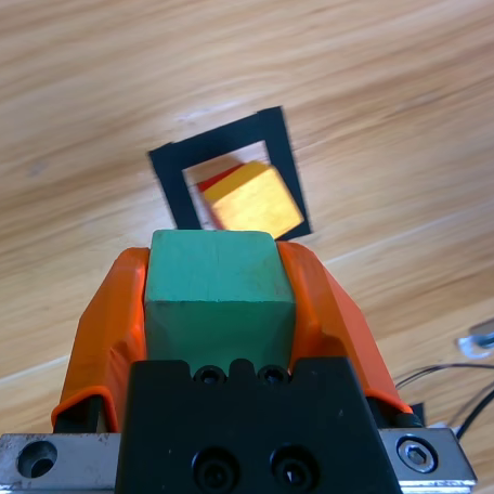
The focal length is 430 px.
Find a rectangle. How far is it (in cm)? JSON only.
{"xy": [171, 174], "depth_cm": 31.1}
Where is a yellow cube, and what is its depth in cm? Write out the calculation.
Location: (252, 202)
Endpoints: (217, 222), (285, 185)
Span in pixels = √((285 − 217)² + (222 − 185)²) = 77 px
Physical span ≈ 4.4 cm
Depth = focal length × physical span ÷ span in pixels = 430 × 4.4 ÷ 77 = 24.6 cm
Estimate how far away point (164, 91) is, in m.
0.294
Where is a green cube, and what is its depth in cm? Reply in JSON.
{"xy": [217, 293], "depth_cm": 11.4}
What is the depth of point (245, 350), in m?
0.120
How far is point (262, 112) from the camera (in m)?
0.306
